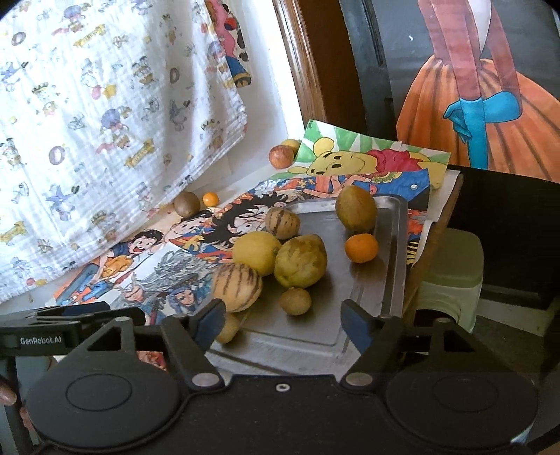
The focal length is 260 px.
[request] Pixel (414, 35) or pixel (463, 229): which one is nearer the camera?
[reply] Pixel (414, 35).
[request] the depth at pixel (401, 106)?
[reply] 64.8 centimeters.
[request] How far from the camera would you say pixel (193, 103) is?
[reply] 48.4 centimeters.
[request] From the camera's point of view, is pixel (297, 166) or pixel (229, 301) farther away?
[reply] Pixel (297, 166).
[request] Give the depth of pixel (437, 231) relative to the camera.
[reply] 30.3 centimeters.
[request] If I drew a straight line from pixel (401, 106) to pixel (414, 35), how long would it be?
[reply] 23.4 centimeters.
